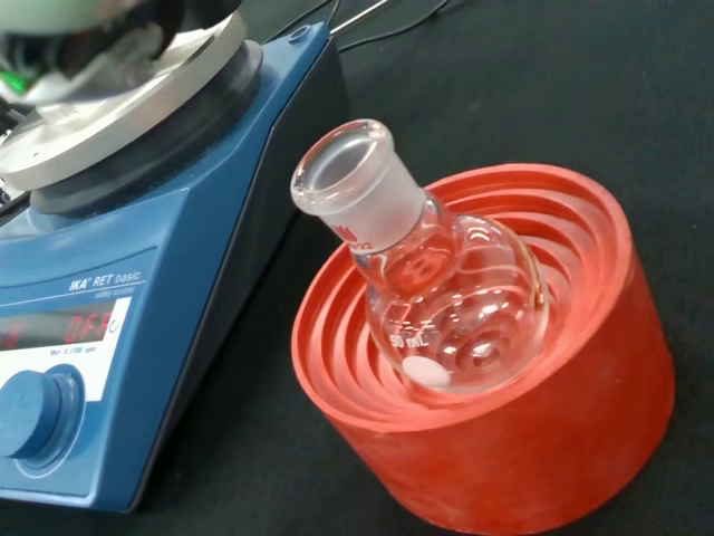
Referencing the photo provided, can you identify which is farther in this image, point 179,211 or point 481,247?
point 179,211

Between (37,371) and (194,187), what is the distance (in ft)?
0.293

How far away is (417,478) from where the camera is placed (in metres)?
0.166

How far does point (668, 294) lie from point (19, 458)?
0.219 meters

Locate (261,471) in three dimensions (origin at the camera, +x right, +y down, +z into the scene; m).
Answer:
(-0.033, 0.068, 0.229)

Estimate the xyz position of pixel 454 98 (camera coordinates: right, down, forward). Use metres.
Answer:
(0.049, -0.088, 0.353)

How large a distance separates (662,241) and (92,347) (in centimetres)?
20.0

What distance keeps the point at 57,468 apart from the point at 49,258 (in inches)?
3.92

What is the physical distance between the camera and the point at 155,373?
0.244 m

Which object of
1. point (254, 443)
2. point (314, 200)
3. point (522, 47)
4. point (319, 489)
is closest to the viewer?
point (314, 200)

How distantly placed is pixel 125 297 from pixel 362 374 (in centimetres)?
11.0

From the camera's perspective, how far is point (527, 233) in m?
0.198

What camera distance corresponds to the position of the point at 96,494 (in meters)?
0.222

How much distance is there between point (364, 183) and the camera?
0.148 metres

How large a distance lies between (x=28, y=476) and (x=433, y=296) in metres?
0.167

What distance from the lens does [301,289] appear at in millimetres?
295

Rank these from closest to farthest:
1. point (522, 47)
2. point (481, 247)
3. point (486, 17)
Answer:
point (481, 247) < point (522, 47) < point (486, 17)

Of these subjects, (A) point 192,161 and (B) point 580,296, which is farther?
(A) point 192,161

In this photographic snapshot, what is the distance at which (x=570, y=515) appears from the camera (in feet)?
0.547

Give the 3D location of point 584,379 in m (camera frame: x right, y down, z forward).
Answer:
(0.049, 0.024, 0.148)

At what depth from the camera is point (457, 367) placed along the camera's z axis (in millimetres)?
172

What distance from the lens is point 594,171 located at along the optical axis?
0.848 feet

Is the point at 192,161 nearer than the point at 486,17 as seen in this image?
Yes
